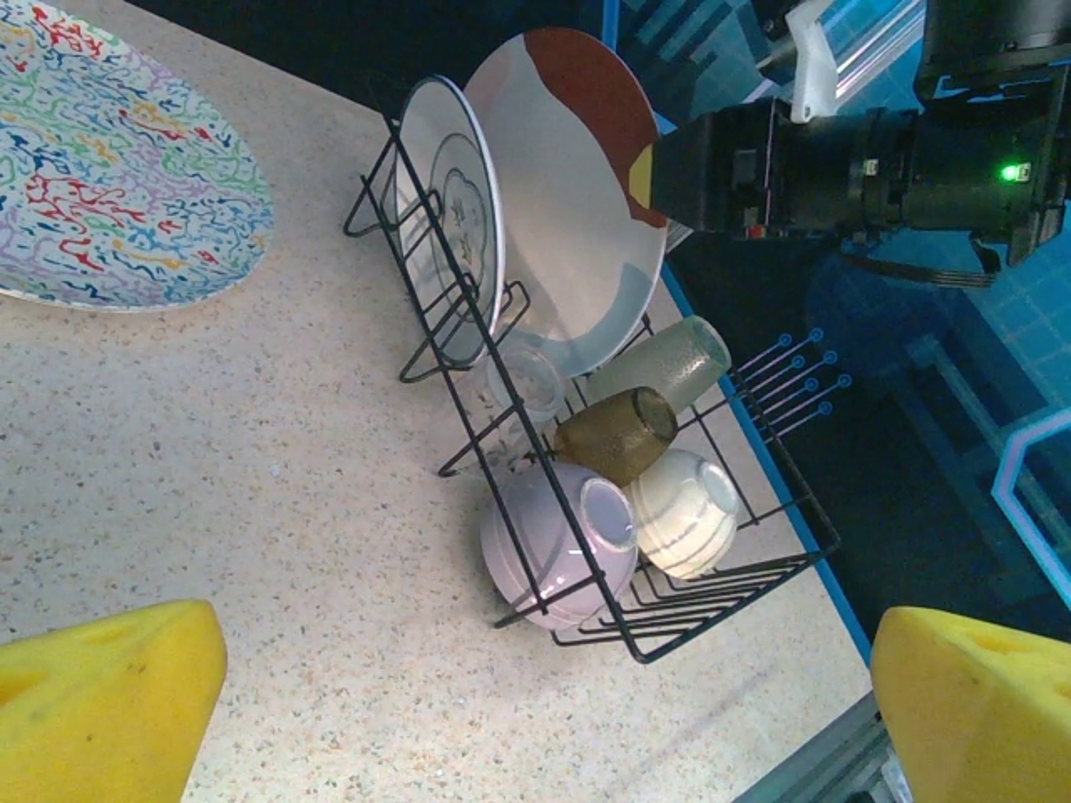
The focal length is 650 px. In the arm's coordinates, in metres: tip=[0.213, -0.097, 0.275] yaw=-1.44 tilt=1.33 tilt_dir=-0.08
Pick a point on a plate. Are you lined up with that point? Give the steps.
Plate: at (136, 201)
Going straight down, the gripper lands: below the image
Error right in the image ≈ -0.127 m
Error up in the image ≈ 0.330 m
Image right, in the arm's axes = (cos(yaw), sin(yaw)) = (cos(-1.44), sin(-1.44)) = (0.130, -0.991)
Image up, in the arm's axes = (-sin(yaw), cos(yaw)) = (0.991, 0.130)
Move = error right · image right + error up · image up = -0.127 · (0.130, -0.991) + 0.330 · (0.991, 0.130) = (0.311, 0.169) m
Goal = tip + move = (0.213, -0.097) + (0.311, 0.169) = (0.524, 0.072) m
Length of the move = √(0.311² + 0.169²) = 0.354 m
Lined up (within 0.02 m)? 0.354 ≥ 0.02, so no
